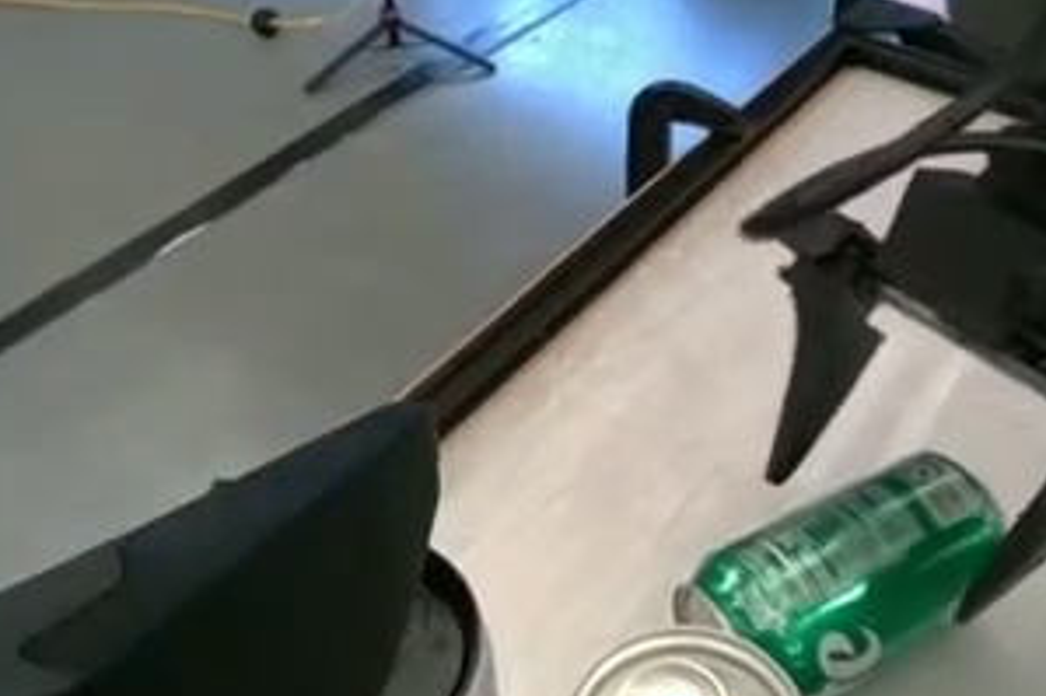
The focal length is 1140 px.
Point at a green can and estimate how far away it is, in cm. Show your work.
Position in the image: (858, 564)
Opposite edges: (811, 505), (888, 658)
Size in the image = √((888 - 811)² + (658 - 505)²) = 171 px
Real size ≈ 6.0 cm
Distance from the camera = focal length × real size / size in the image = 1140 × 6.0 / 171 = 40.0 cm
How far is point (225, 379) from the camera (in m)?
1.689
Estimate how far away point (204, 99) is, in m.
2.294
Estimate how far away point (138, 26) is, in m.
2.508
